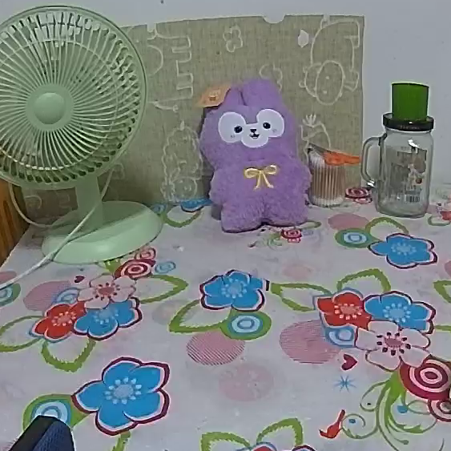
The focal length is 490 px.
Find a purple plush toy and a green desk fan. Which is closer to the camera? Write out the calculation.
Purple plush toy: at (249, 134), depth ≈ 64.9 cm
Green desk fan: at (53, 87), depth ≈ 45.5 cm
Depths: 45.5 < 64.9
Closer to the camera: green desk fan
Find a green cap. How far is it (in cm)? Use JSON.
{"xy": [409, 102], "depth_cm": 62.0}
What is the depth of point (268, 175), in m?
0.65
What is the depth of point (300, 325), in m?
0.47
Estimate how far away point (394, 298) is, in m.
0.51
